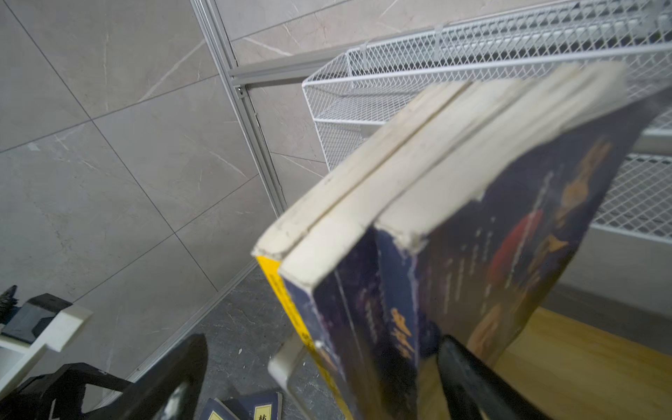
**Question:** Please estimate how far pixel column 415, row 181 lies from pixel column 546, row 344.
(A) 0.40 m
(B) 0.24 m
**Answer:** B

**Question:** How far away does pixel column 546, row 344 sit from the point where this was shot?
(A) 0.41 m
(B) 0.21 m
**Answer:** B

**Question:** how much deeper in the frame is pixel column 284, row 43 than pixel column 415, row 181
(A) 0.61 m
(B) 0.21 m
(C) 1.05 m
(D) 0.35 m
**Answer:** D

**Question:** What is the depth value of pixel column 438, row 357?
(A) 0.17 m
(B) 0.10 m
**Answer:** B

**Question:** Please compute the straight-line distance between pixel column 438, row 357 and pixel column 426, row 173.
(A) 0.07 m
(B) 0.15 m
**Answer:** A

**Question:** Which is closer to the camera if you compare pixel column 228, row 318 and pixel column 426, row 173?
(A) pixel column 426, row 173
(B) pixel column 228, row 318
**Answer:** A

